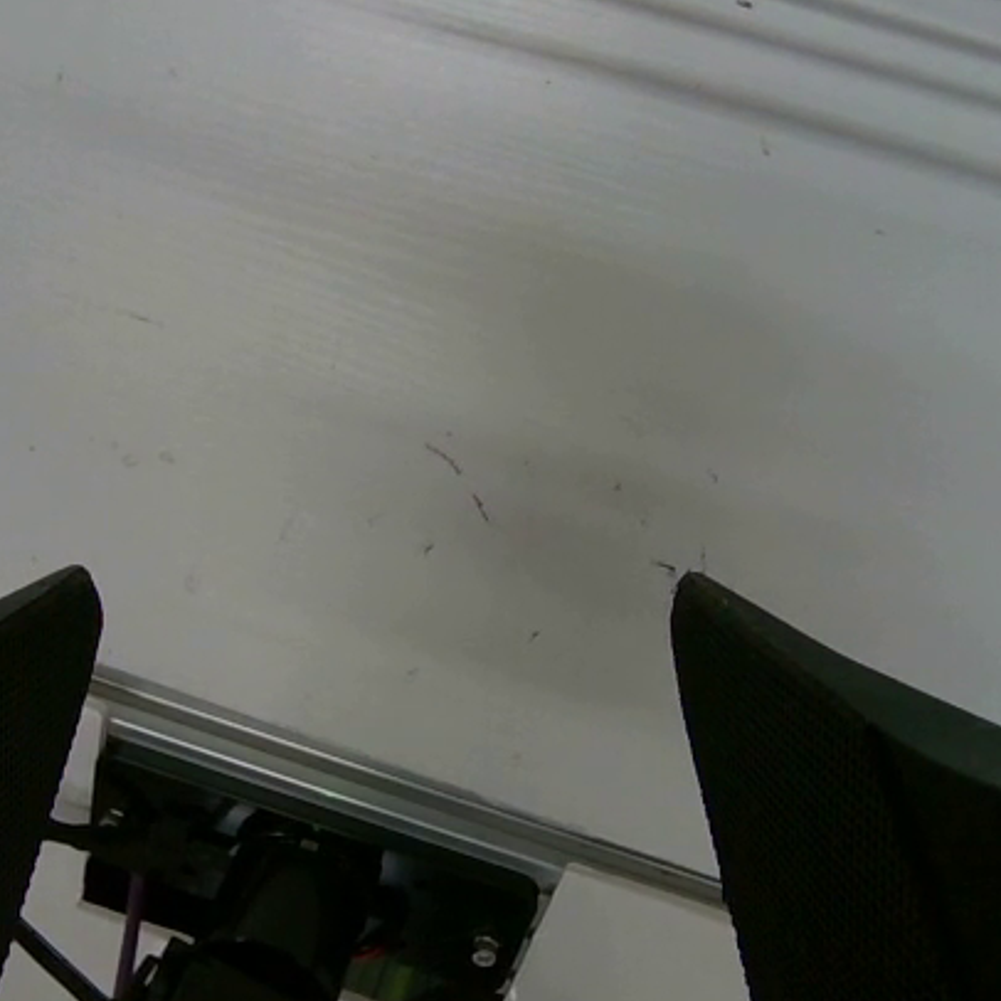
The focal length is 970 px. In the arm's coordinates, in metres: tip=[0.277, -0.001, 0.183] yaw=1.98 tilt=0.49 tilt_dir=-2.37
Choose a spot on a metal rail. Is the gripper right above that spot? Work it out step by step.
Metal rail: at (326, 743)
Where the gripper would land: (511, 312)
Gap right in the picture ~ -0.069 m
Gap up in the picture ~ -0.187 m
Picture right, in the arm's axes = (cos(yaw), sin(yaw)) = (cos(1.98), sin(1.98)) = (-0.398, 0.917)
Picture up, in the arm's axes = (-sin(yaw), cos(yaw)) = (-0.917, -0.398)
Move = gap right * picture right + gap up * picture up = -0.069 * (-0.398, 0.917) + (-0.187) * (-0.917, -0.398) = (0.199, 0.011) m
Target = tip + move = (0.277, -0.001) + (0.199, 0.011) = (0.476, 0.010) m
Distance to move = sqrt(0.199**2 + 0.011**2) = 0.199 m
Lined up (within 0.02 m)? 0.199 >= 0.02, so no
